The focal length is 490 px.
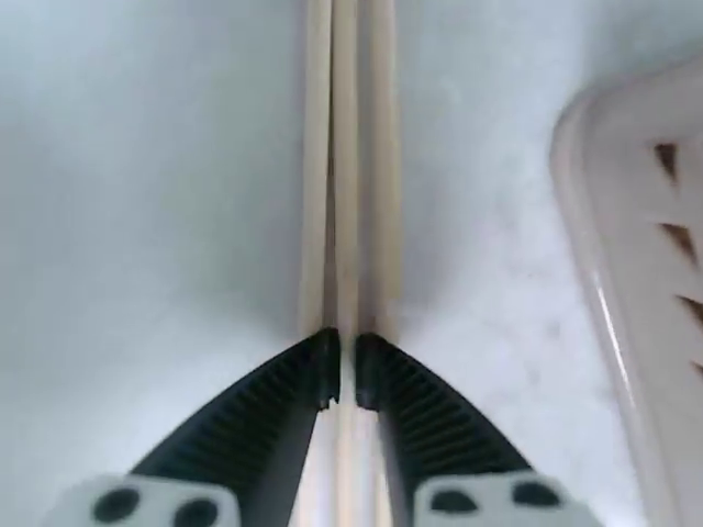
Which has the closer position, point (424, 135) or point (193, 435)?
point (193, 435)

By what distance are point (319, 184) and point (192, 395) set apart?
0.217 ft

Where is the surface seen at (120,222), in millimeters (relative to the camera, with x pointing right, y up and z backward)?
(-58, 10, -120)

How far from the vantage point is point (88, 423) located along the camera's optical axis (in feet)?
0.43

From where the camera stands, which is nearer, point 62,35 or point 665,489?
point 62,35

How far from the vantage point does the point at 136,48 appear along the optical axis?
4.42 inches

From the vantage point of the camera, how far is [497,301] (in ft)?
0.46

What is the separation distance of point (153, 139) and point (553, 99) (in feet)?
0.33

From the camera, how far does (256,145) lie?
121 millimetres

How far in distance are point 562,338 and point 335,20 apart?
10.7cm

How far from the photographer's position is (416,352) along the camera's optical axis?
141 millimetres

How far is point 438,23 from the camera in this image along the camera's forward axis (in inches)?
4.77

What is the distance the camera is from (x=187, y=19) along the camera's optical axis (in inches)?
4.42

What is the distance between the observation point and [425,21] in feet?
0.40

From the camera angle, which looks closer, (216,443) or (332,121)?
(216,443)

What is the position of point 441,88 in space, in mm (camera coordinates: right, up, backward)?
(20, 45, -126)

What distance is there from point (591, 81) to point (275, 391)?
0.366 feet
